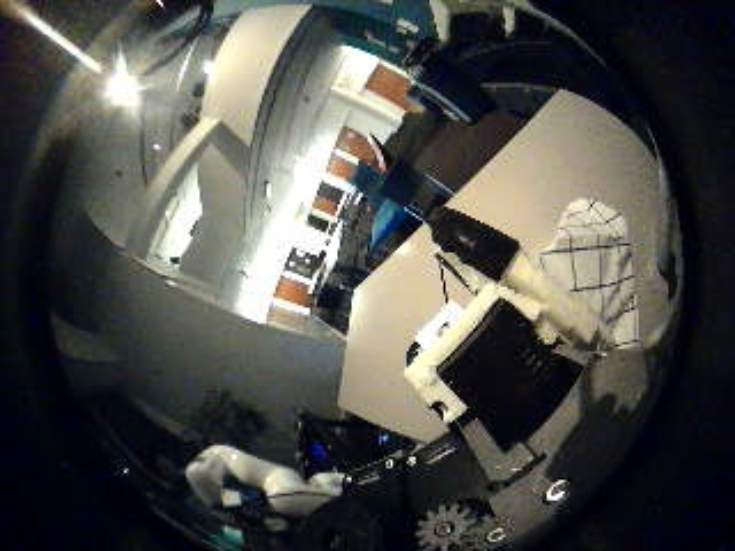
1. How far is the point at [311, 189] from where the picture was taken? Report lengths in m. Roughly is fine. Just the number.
5.51
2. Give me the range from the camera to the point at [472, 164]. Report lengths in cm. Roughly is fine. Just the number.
169
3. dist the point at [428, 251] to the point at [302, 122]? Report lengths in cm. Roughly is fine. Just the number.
510
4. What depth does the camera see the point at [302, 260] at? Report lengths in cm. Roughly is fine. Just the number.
642
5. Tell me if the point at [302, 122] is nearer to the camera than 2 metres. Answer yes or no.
No.
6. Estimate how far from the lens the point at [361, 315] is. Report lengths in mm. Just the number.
1091
